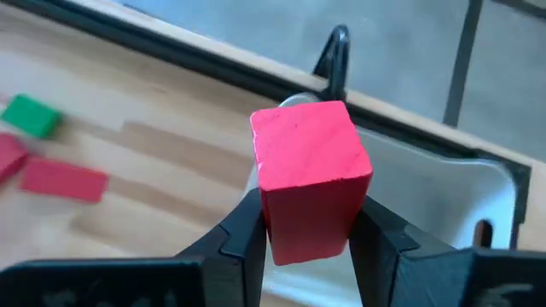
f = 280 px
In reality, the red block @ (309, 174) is 0.029 metres wide.
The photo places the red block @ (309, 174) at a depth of 0.071 metres.
